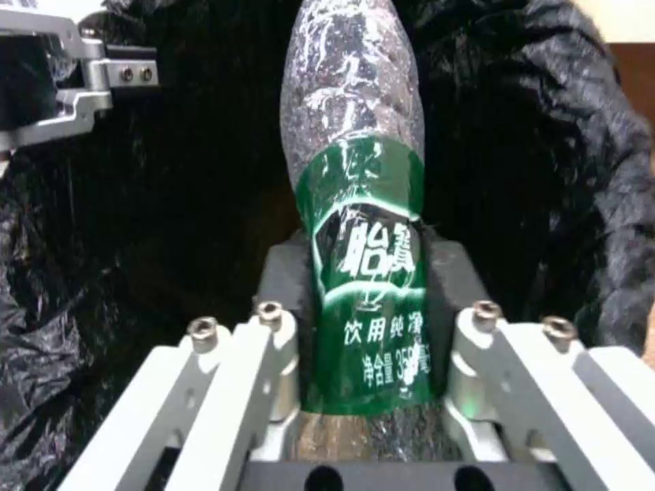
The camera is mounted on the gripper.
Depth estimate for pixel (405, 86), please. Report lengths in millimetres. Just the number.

122

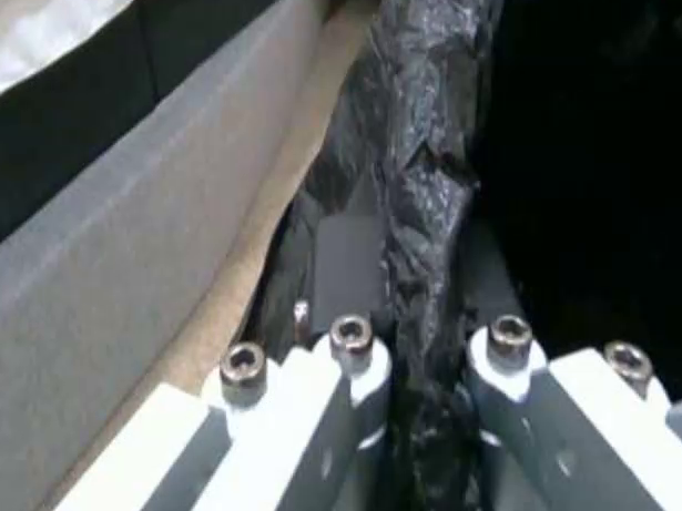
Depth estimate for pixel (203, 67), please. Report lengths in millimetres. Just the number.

627

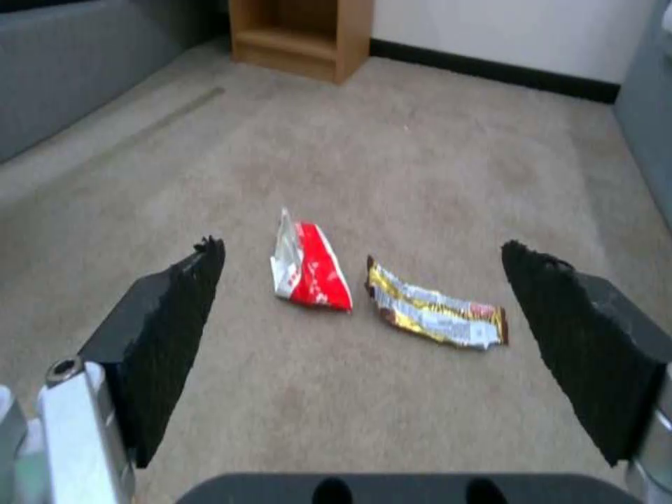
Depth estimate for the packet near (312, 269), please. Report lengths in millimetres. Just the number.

481

